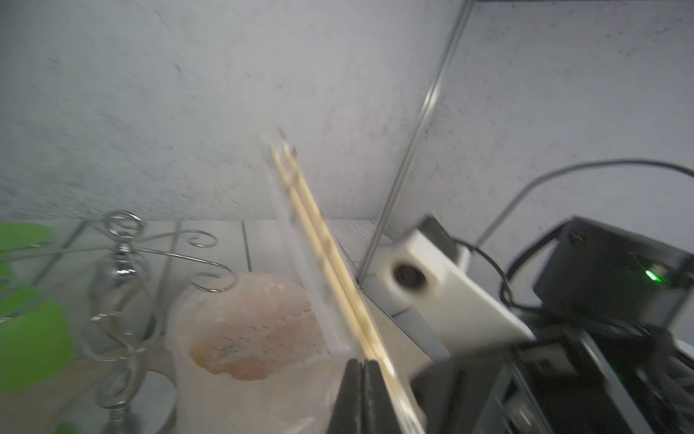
The distance of the pinkish plastic bag located at (244, 331) from pixel (180, 170) is about 0.281 m.
The distance of pixel (199, 231) from pixel (574, 254) is about 0.567 m.
The distance of pixel (226, 107) from pixel (106, 72) is about 0.144 m.
